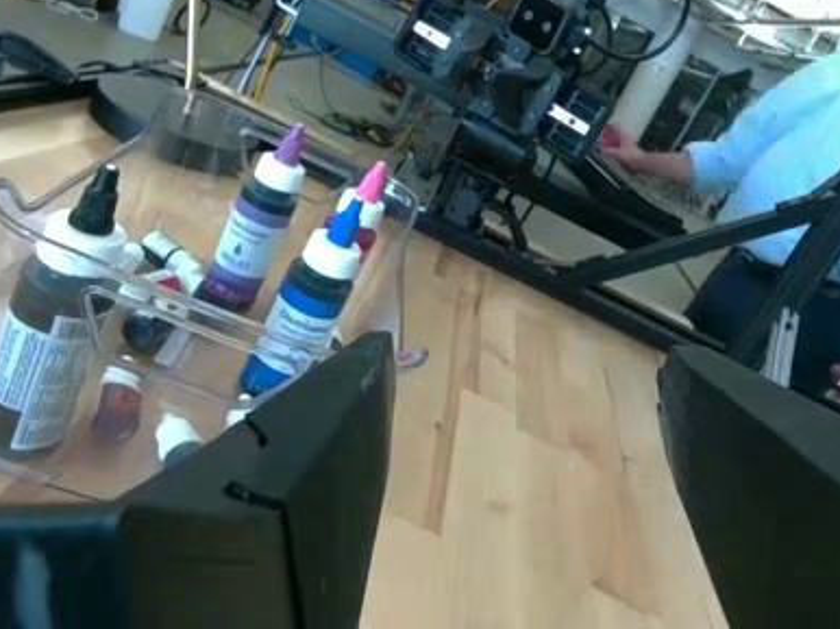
Operator: How far do I shift left or right to line up with the purple bottle @ <257, 231>, in centimeters?
Robot: Left 14.1 cm
Operator: So how far away from us is the dark-bodied bottle @ <40, 340> in this picture, in centimeters?
Robot: 25.6 cm
Operator: Distance the end effector must still advance to draw level with the purple bottle @ <257, 231>, in centimeters?
Robot: 31.3 cm
Operator: How far to the side of the end effector does the dark-bodied bottle @ <40, 340> lie, in centimeters?
Robot: Left 16.8 cm
